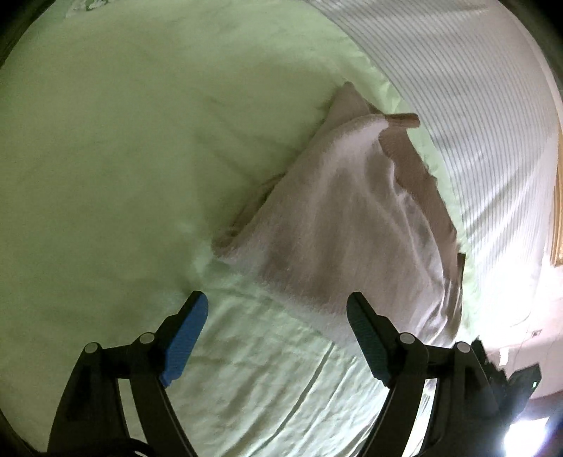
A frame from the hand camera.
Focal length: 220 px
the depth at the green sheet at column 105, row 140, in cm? 10.3 centimeters, roughly.
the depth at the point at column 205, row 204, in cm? 13.7 centimeters, roughly.
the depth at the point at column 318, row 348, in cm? 16.5 centimeters, roughly.
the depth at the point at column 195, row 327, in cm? 9.1 centimeters, roughly.
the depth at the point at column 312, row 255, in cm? 14.9 centimeters, roughly.
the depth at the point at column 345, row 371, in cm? 17.8 centimeters, roughly.
